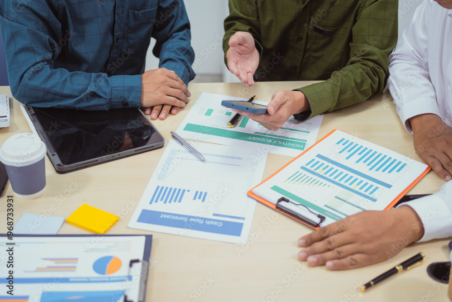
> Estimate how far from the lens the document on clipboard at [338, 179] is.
Maybe 92.0 centimeters.
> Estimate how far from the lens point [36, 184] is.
Maybe 85.5 centimeters.
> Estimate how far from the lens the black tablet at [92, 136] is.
Maybe 101.5 centimeters.
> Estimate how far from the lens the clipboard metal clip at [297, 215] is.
Maybe 83.7 centimeters.
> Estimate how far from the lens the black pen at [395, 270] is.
Maybe 75.1 centimeters.
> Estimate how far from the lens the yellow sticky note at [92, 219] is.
Maybe 82.3 centimeters.
